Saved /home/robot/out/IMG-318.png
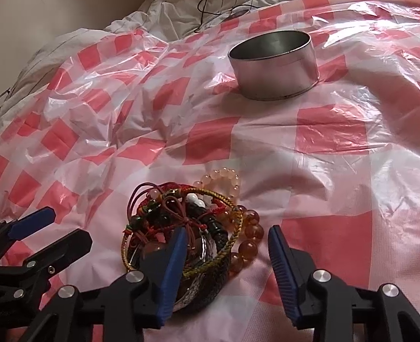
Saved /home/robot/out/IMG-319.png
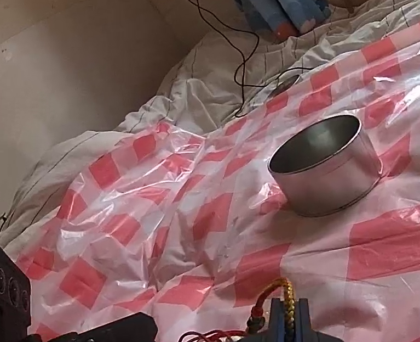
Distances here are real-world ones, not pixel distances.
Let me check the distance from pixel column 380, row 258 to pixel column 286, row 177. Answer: 11.6 cm
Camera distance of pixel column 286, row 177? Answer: 28.5 cm
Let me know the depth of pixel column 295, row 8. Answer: 88.2 cm
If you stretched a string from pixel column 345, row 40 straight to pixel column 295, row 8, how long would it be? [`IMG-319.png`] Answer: 23.5 cm
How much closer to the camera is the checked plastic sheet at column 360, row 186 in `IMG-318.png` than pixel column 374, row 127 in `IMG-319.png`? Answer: 21.9 cm
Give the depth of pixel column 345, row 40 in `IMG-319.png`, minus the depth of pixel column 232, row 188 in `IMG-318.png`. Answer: 54.8 cm
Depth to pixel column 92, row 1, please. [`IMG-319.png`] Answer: 114.1 cm
